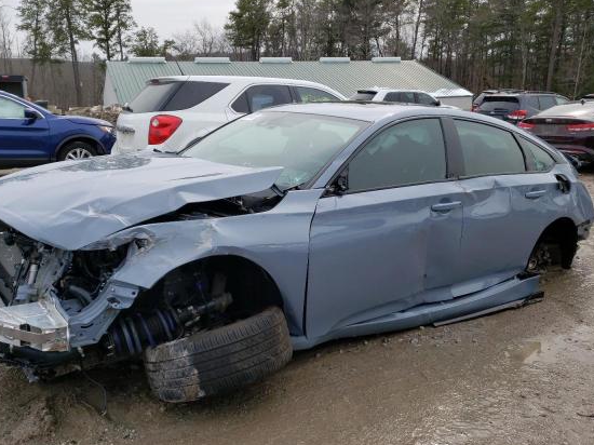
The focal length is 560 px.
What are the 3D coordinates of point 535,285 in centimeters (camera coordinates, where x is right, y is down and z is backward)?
(193, 51, -459)

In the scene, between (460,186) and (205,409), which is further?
(460,186)

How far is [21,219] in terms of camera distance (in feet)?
8.76

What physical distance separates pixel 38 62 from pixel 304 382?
172ft

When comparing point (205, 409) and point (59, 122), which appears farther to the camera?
point (59, 122)

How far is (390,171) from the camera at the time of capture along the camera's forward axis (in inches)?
143

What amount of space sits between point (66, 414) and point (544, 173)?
396cm

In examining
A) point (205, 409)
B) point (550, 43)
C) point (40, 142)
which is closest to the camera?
point (205, 409)

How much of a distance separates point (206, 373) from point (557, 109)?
11.7m

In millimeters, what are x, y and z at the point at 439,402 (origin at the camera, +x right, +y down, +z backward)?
(792, 1004, -3156)

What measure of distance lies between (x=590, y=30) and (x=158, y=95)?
47974 mm

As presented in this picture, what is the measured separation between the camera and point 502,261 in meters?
4.31

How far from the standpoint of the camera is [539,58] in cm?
5209

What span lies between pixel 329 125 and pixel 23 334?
228 centimetres

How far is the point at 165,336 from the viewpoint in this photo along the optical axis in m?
2.79

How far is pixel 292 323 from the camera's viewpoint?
3.15m

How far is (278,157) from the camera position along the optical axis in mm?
3654

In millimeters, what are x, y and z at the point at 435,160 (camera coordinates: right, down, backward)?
(962, -432, -3897)

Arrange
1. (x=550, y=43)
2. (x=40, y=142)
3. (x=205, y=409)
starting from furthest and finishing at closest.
(x=550, y=43), (x=40, y=142), (x=205, y=409)

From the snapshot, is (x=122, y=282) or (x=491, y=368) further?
(x=491, y=368)

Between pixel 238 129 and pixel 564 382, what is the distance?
280 cm

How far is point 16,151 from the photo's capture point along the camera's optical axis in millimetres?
9330

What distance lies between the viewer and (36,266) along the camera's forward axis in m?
2.72
